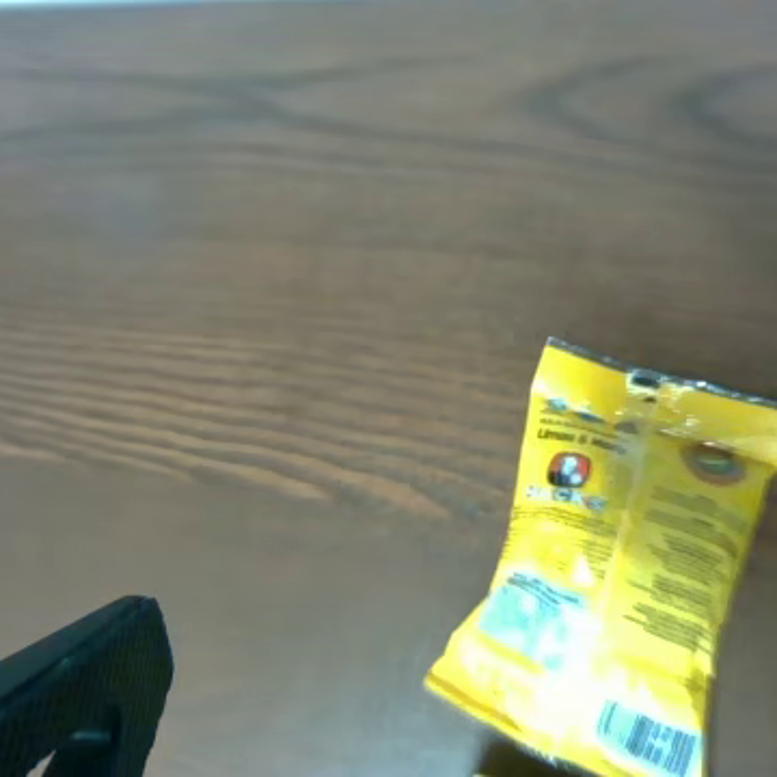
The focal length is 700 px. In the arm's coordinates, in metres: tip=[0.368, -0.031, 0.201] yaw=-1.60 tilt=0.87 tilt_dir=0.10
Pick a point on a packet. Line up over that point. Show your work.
Packet: at (577, 661)
Spot straight below the gripper: (554, 669)
Error right in the picture ≈ 0.008 m
Error up in the picture ≈ 0.003 m
Picture right, in the arm's axes = (cos(yaw), sin(yaw)) = (cos(-1.60), sin(-1.60)) = (-0.029, -1.000)
Picture up, in the arm's axes = (-sin(yaw), cos(yaw)) = (1.000, -0.029)
Move = error right × picture right + error up × picture up = 0.008 × (-0.029, -1.000) + 0.003 × (1.000, -0.029) = (0.003, -0.008) m
Goal = tip + move = (0.368, -0.031) + (0.003, -0.008) = (0.371, -0.039) m
Length of the move = √(0.003² + (-0.008)²) = 0.009 m
Lined up before moving (within 0.02 m)? 0.009 < 0.02, so yes
